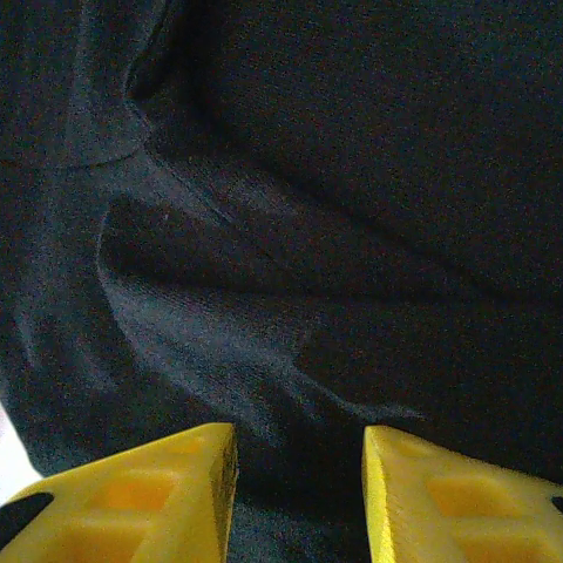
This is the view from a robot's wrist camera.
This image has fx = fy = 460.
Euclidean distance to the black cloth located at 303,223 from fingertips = 1.8 in
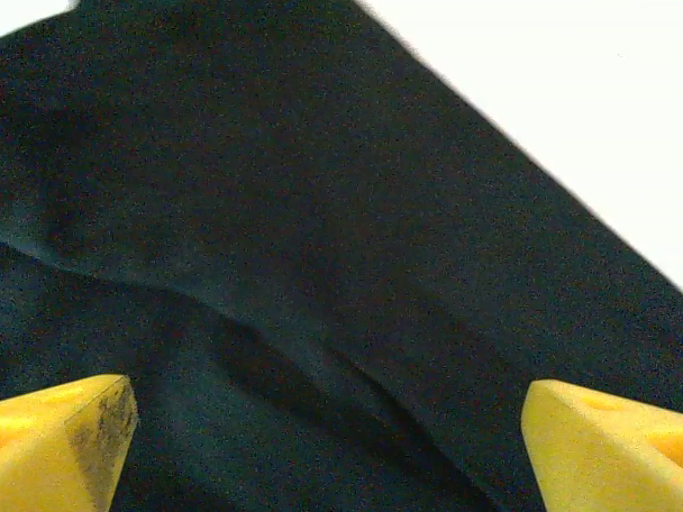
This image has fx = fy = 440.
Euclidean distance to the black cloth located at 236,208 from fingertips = 4.7 in
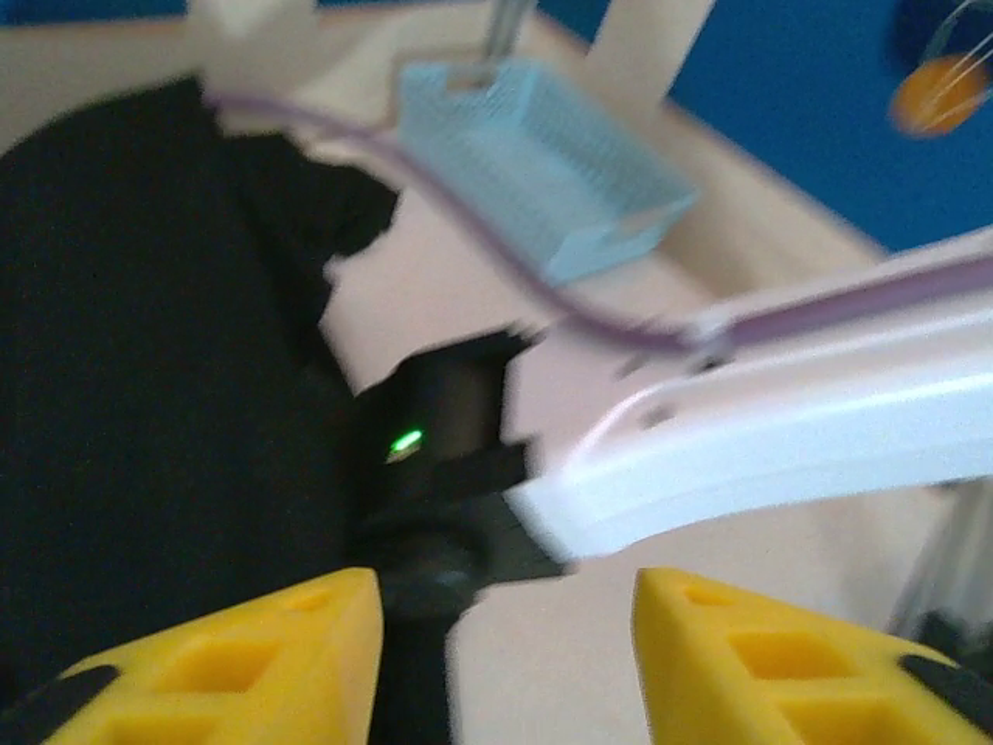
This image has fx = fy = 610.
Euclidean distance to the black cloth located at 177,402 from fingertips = 5.4 in
